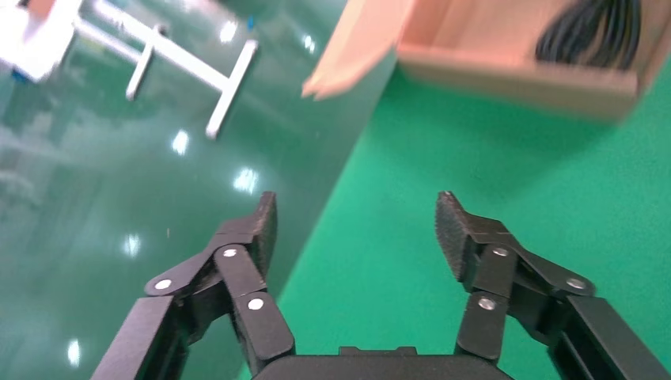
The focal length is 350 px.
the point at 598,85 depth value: 22.3 centimeters
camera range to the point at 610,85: 22.0 centimeters
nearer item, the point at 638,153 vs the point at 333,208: the point at 638,153
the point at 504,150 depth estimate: 29.0 centimeters
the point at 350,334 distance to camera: 33.5 centimeters
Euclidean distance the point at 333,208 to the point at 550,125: 21.4 centimeters
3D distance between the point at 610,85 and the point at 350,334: 28.7 centimeters
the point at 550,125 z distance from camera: 27.4 centimeters
